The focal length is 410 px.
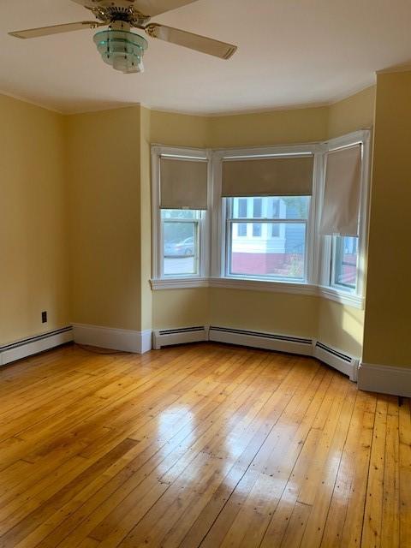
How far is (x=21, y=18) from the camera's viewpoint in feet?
8.05

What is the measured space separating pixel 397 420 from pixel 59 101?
4121 millimetres

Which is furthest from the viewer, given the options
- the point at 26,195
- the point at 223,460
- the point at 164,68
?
the point at 26,195

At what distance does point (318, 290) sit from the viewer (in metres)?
4.29

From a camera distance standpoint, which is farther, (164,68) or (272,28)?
(164,68)

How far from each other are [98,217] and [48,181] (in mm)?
637

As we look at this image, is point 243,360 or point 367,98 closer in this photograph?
point 367,98

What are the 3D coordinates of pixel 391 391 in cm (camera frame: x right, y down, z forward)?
(154, 97, 342)

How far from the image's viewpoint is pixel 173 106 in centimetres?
425

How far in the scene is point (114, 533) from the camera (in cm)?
186

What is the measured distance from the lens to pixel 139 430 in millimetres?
2787

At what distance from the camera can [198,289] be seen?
15.7ft

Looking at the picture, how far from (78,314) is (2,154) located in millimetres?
1871

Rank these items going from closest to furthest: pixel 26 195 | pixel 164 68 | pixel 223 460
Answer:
pixel 223 460 < pixel 164 68 < pixel 26 195

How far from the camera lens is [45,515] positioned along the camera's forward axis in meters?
1.98

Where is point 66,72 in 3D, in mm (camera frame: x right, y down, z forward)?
(-1116, -1618, 3312)

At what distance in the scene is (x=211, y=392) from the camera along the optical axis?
3432mm

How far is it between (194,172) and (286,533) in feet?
11.7

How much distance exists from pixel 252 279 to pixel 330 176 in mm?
1364

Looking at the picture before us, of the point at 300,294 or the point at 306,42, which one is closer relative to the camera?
the point at 306,42

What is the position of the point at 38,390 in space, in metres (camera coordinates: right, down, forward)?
(-1.38, 0.97, 3.41)

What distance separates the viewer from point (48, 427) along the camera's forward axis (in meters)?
2.80

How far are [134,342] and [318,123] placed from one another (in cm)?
296
